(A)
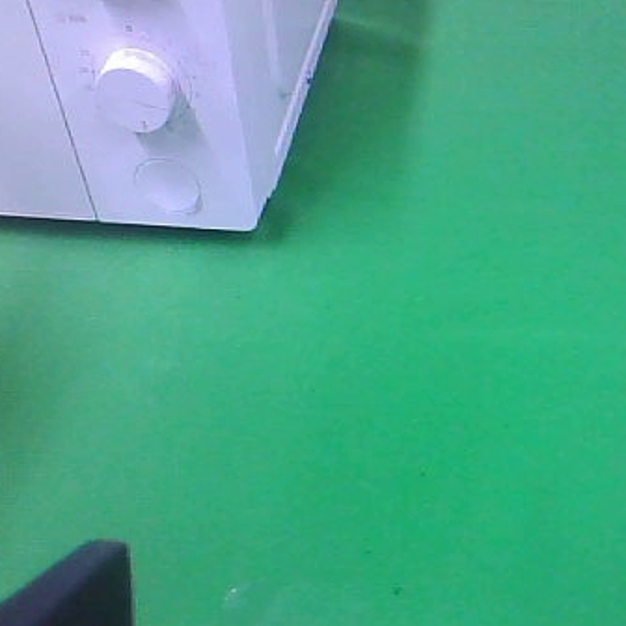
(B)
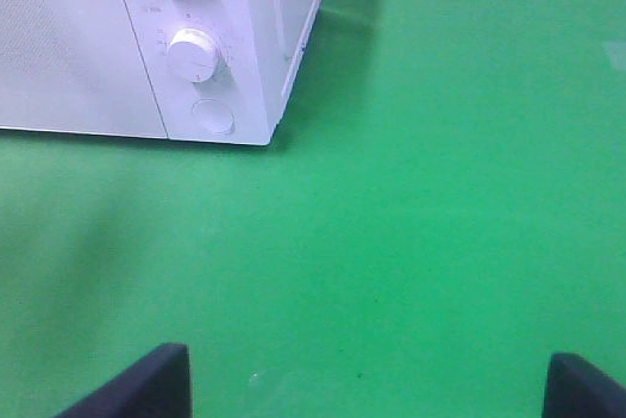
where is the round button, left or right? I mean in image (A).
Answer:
left
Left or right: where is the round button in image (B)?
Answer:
left
